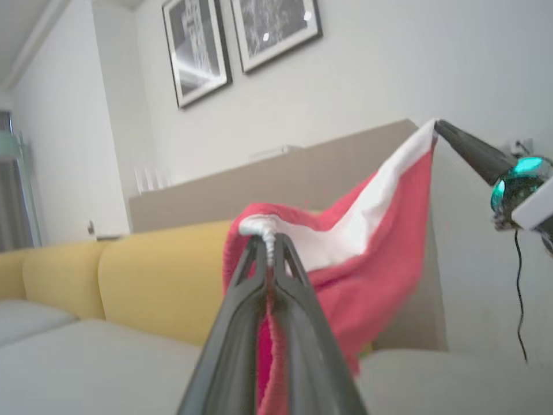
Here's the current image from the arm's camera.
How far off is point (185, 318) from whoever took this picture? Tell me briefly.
Depth: 90.2 centimeters.
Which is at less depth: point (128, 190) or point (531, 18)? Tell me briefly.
Point (531, 18), I think.
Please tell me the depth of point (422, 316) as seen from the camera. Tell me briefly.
Estimated at 79.9 centimeters.
